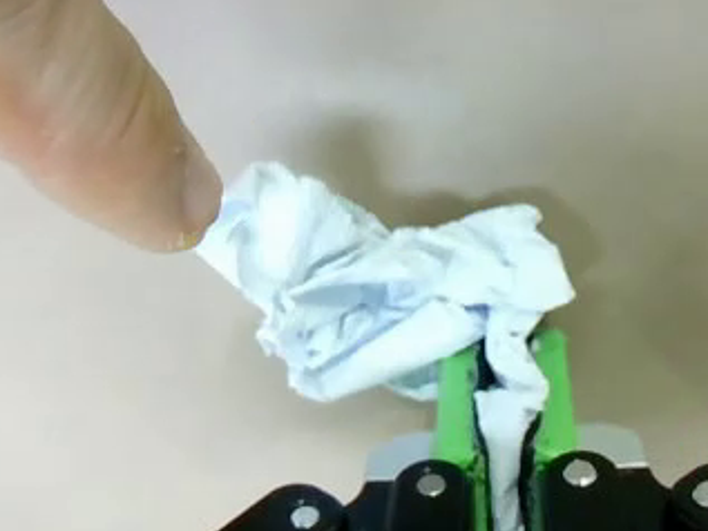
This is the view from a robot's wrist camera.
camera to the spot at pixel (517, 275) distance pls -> Looks like 131 mm.
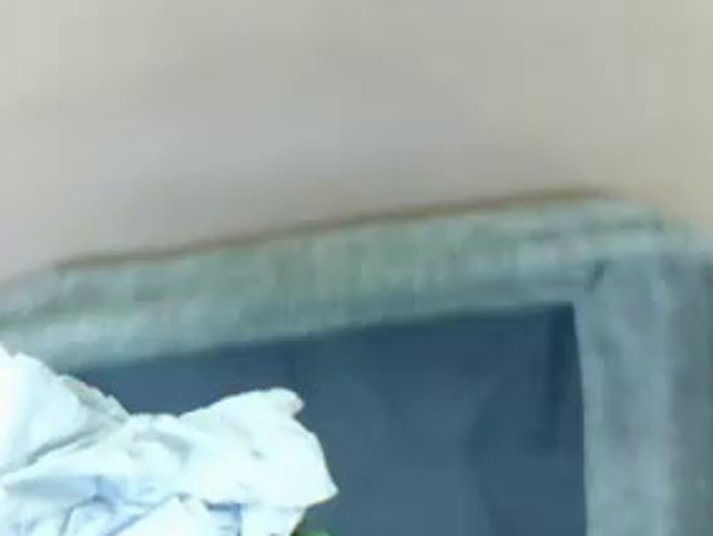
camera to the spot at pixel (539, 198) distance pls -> Looks like 353 mm.
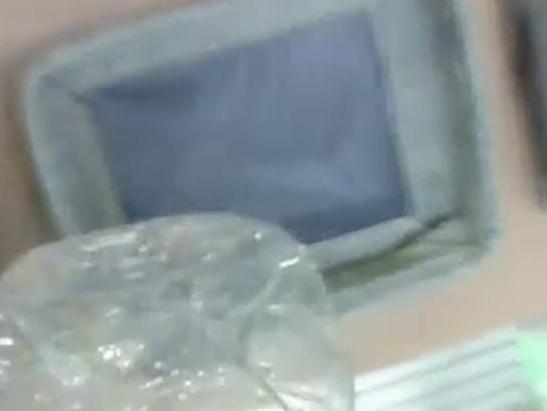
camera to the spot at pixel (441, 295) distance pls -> Looks like 590 mm.
